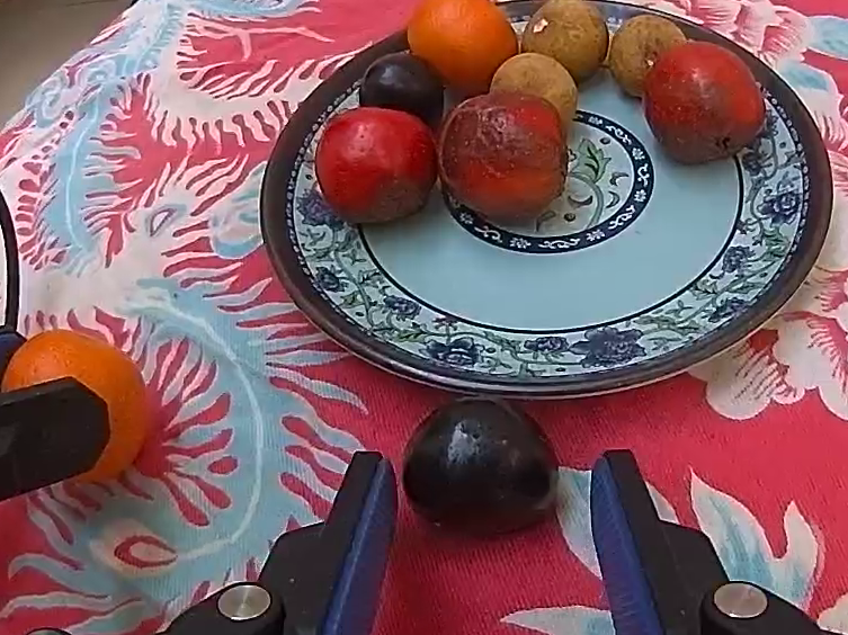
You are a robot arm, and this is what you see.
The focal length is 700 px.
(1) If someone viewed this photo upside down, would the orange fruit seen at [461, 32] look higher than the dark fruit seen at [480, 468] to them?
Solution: no
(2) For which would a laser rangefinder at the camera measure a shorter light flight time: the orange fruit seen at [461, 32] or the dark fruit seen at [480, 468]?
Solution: the dark fruit
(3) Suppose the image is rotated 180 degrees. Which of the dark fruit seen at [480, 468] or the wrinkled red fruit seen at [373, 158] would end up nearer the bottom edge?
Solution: the wrinkled red fruit
